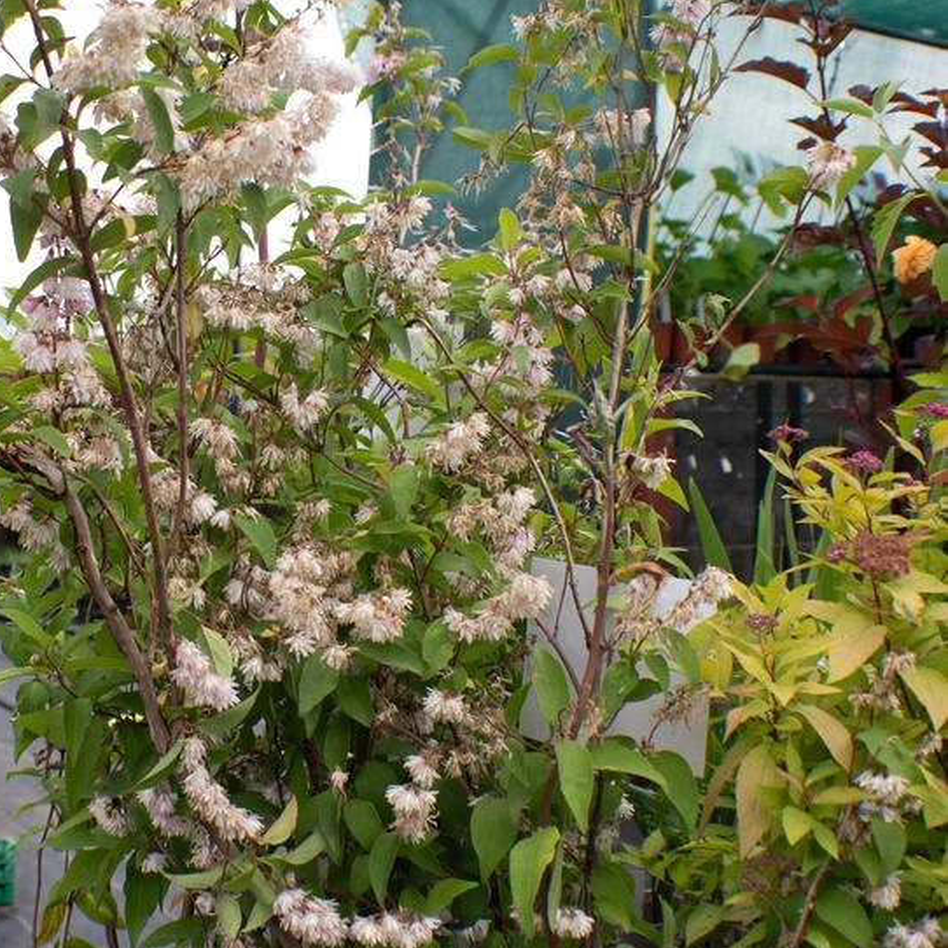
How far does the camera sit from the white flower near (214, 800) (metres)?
It's roughly 1.255 m from the lens.
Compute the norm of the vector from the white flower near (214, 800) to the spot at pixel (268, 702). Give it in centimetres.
10.3 cm
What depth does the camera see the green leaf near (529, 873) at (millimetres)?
Estimated at 1249 mm.
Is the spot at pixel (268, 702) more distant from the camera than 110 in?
No.
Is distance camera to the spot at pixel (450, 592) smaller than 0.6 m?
No.
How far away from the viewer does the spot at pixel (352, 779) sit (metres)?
Looks like 1.338 m.
